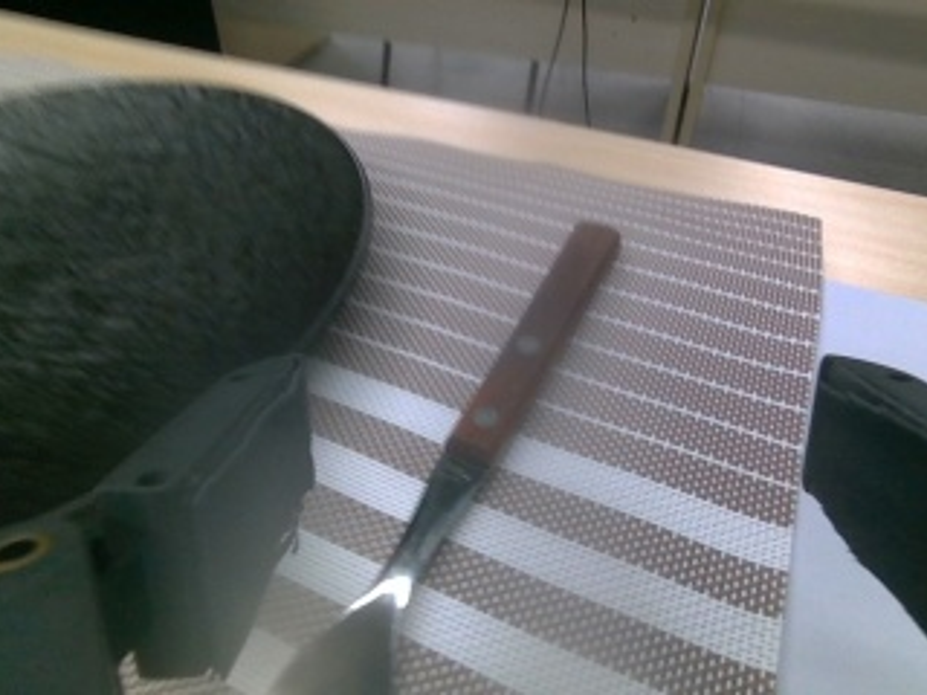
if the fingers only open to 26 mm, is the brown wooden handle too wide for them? No
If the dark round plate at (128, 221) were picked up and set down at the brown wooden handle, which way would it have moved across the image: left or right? Right
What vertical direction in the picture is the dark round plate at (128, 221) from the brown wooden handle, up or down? Up
